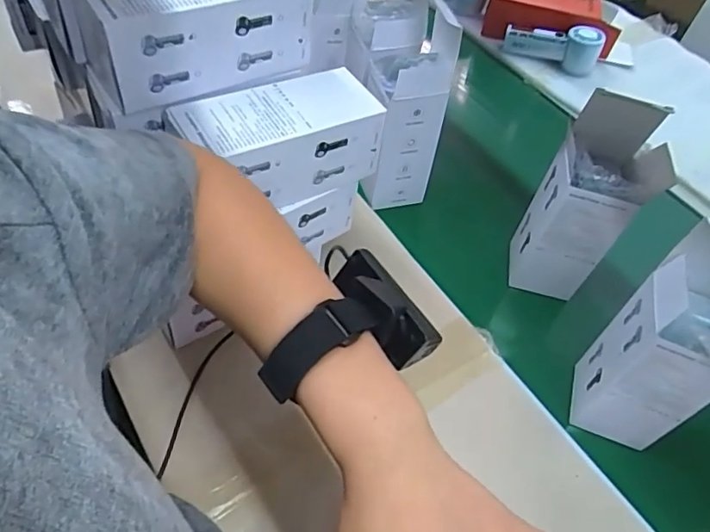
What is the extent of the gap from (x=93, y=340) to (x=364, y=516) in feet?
0.460

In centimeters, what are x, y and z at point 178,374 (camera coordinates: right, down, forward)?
(-16.5, 10.2, 51.1)

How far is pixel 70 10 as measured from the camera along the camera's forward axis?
1.300ft

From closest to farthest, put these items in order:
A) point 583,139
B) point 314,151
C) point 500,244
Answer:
point 314,151, point 583,139, point 500,244

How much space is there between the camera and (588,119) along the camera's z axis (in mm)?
529

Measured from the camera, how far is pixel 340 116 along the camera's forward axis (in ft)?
1.448

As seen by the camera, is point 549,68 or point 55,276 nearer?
point 55,276

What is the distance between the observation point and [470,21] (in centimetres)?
101.2

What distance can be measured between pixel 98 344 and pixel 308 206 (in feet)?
0.892

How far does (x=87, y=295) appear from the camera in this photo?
0.727 ft

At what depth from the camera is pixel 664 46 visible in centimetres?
104.3

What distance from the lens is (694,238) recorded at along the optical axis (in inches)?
16.39

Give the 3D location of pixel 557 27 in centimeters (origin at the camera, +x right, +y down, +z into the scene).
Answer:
(35.2, -41.3, 94.5)

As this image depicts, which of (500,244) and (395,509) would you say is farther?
(500,244)

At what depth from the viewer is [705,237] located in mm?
409

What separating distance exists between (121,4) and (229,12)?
0.074 m

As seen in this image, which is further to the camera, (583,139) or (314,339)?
(583,139)

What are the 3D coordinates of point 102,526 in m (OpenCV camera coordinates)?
(-0.071, 0.074, 0.154)

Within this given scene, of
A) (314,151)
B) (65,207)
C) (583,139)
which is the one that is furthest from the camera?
(583,139)

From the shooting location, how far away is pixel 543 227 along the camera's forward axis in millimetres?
578

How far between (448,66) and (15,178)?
1.518 feet

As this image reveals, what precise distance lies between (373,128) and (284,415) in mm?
264

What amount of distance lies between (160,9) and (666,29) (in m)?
1.084
